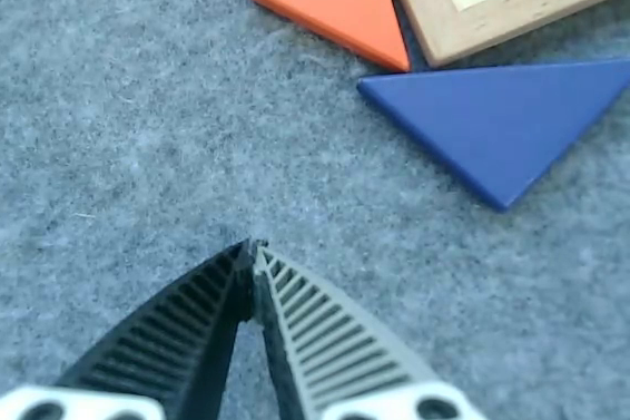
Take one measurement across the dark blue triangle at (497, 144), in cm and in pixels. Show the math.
Real size ≈ 3.4 cm
Endpoints: (493, 67), (502, 210)
Size in the image = sqrt((502 - 493)^2 + (210 - 67)^2) = 143 px
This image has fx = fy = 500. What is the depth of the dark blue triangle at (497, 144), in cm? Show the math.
Distance from the camera = focal length * real size / size in the image = 500 * 3.4 / 143 = 11.9 cm
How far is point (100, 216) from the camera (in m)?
0.145
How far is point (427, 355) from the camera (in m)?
0.127
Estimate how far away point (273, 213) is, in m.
0.137
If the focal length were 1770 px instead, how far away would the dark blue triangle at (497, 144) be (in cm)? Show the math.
Distance from the camera = focal length * real size / size in the image = 1770 * 3.4 / 143 = 42.1 cm
